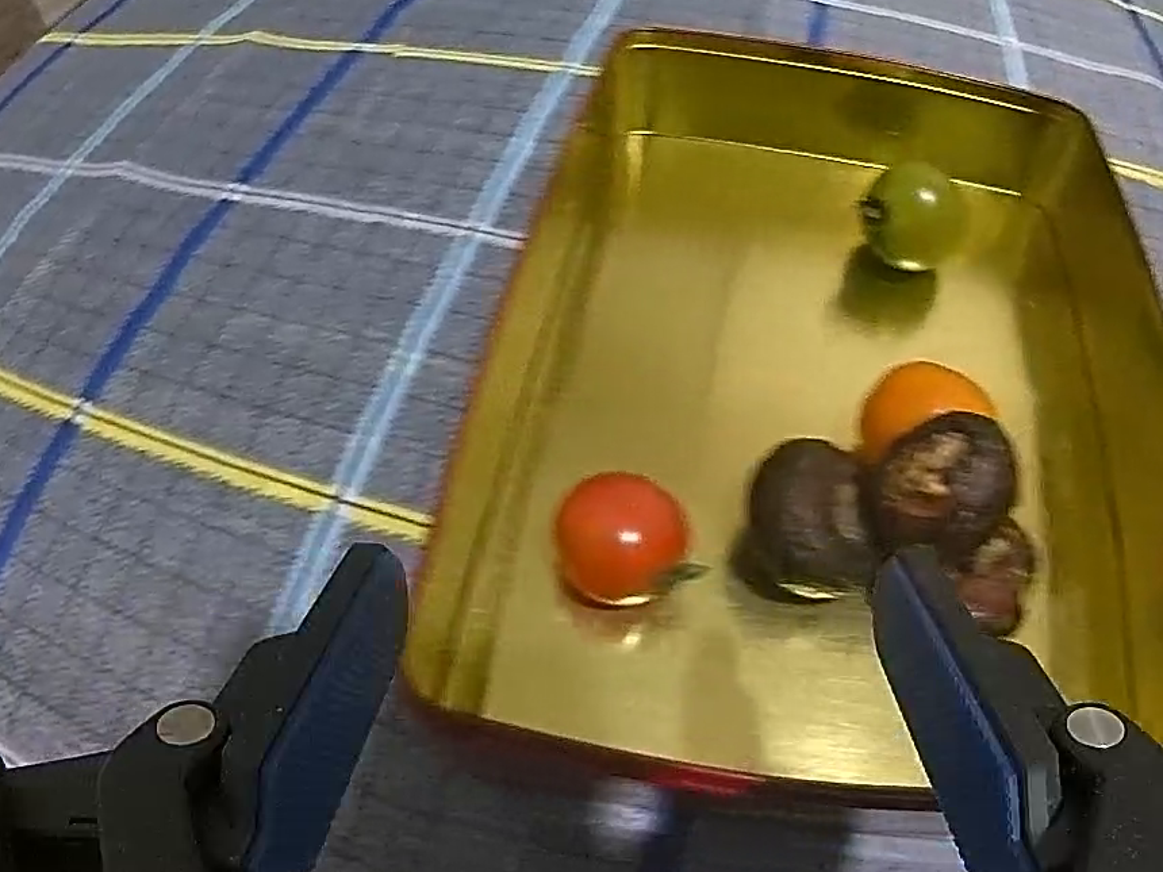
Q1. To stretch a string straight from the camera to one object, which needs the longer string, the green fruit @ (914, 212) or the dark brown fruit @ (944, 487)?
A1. The green fruit.

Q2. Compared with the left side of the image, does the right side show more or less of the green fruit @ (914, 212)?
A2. More.

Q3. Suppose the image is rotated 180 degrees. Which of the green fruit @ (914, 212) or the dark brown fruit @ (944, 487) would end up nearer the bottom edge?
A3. The green fruit.

